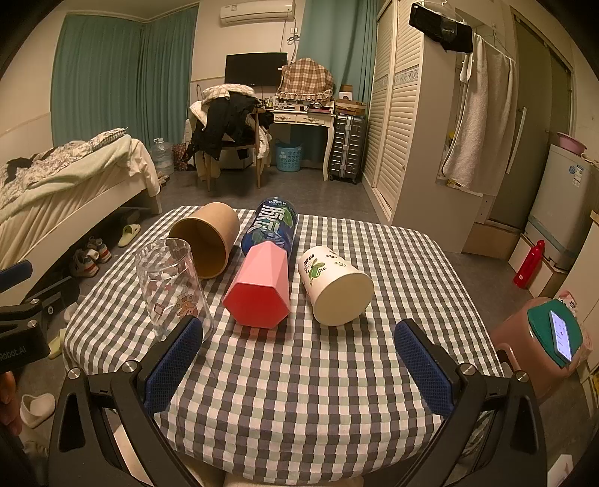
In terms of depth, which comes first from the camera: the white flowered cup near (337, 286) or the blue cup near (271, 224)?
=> the white flowered cup
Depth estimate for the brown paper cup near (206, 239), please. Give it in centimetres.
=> 34.6 centimetres
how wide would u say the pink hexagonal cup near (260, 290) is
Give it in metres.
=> 0.059 metres
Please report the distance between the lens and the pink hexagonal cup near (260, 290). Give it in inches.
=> 8.4 inches
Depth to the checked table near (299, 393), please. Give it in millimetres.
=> 182 millimetres
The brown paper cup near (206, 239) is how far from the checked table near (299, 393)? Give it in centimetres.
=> 26.5 centimetres
